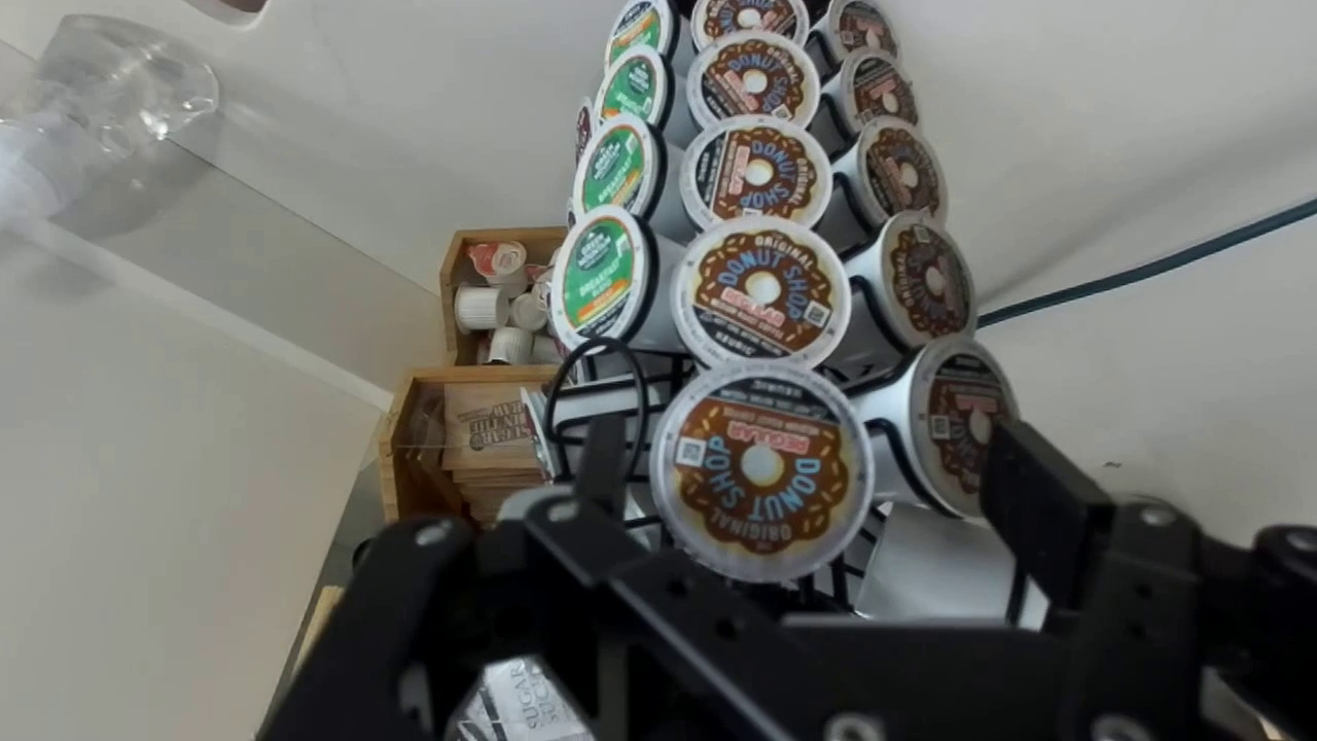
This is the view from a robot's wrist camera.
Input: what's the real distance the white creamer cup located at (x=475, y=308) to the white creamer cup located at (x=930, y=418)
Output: 38.5 cm
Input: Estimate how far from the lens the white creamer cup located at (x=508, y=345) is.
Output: 54.0 cm
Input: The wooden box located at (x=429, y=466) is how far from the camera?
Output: 43.9 cm
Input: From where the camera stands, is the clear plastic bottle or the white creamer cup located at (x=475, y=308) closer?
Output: The clear plastic bottle
